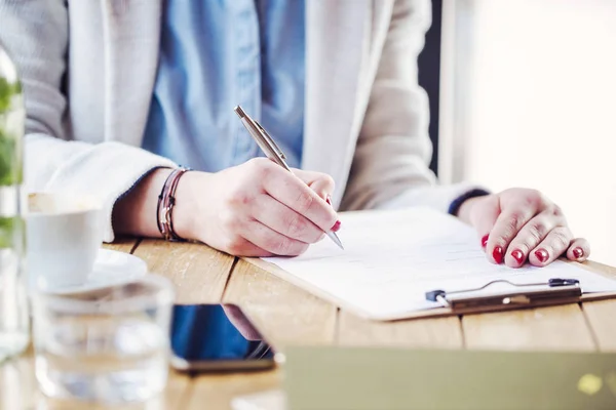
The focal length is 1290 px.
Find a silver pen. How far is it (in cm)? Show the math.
Pixel: (271, 152)
Endpoints: (237, 106), (343, 249)
Apparent size = √((343 − 237)² + (249 − 106)²) = 178 px
Real size ≈ 14.1 cm
Distance = focal length × real size ÷ apparent size = 1290 × 14.1 ÷ 178 = 102.2 cm
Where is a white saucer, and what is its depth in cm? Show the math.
Pixel: (109, 272)
Endpoints: (50, 291), (142, 259)
Apparent size = √((142 − 50)² + (291 − 259)²) = 97 px
Real size ≈ 6.7 cm
Distance = focal length × real size ÷ apparent size = 1290 × 6.7 ÷ 97 = 89.1 cm
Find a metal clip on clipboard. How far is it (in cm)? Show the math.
Pixel: (510, 298)
Endpoints: (426, 298), (580, 290)
Apparent size = √((580 − 426)² + (298 − 290)²) = 154 px
Real size ≈ 10.2 cm
Distance = focal length × real size ÷ apparent size = 1290 × 10.2 ÷ 154 = 85.4 cm
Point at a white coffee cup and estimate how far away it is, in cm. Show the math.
Pixel: (62, 239)
Endpoints: (52, 289), (69, 194)
Apparent size = √((69 − 52)² + (289 − 194)²) = 97 px
Real size ≈ 6.3 cm
Distance = focal length × real size ÷ apparent size = 1290 × 6.3 ÷ 97 = 83.8 cm
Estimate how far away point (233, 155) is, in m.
1.33
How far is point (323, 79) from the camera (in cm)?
134.6
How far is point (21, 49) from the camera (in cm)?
122.5
